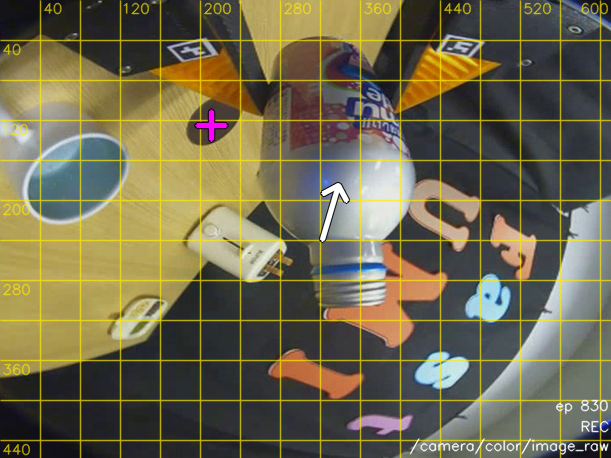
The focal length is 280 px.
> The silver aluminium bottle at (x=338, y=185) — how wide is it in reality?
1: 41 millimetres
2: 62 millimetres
2: 62 millimetres
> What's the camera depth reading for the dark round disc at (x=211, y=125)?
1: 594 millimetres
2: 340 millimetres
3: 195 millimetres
2: 340 millimetres
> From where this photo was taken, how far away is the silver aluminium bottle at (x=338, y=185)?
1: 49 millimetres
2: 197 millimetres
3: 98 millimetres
3: 98 millimetres
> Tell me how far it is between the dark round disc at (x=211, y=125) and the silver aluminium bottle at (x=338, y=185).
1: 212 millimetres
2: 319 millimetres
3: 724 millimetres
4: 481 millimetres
2: 319 millimetres
